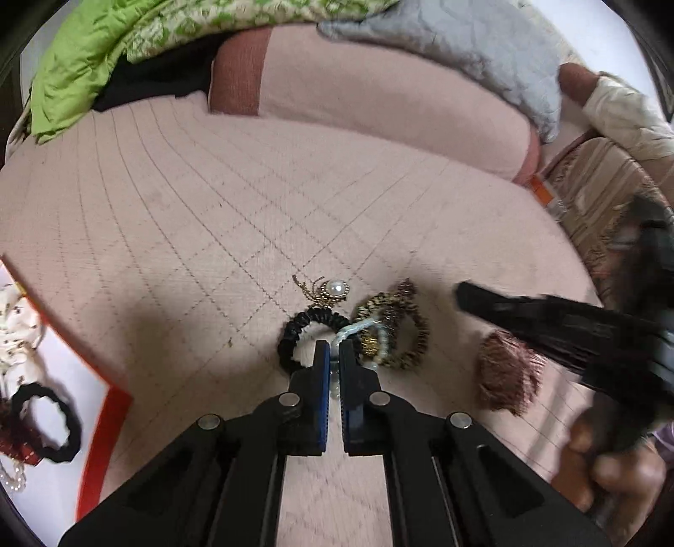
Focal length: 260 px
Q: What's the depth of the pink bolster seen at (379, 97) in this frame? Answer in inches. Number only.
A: 14.5
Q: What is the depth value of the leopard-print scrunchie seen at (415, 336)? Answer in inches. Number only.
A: 7.8
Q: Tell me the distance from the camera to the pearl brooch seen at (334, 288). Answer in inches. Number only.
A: 7.6
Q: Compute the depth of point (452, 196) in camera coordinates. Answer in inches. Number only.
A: 13.7
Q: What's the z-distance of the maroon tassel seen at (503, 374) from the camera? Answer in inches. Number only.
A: 6.6
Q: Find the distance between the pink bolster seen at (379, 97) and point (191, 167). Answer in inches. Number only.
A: 13.2
